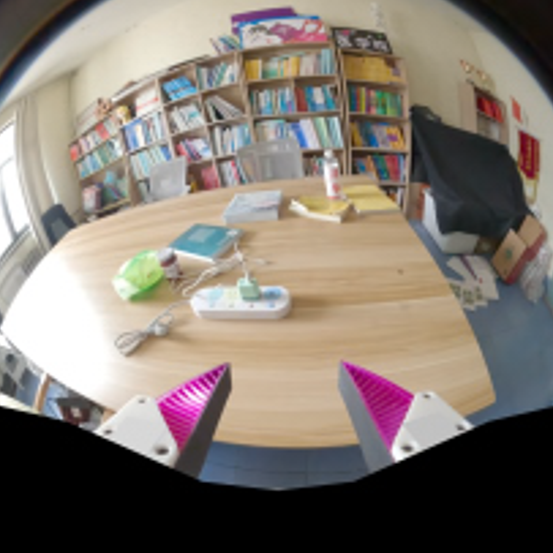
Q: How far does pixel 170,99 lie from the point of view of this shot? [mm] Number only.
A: 1662
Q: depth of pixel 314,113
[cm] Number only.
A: 172.3
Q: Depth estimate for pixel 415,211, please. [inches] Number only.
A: 84.8
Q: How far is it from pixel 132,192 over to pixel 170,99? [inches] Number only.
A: 43.7
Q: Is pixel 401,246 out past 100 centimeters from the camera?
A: No
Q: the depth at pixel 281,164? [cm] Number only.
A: 172.7
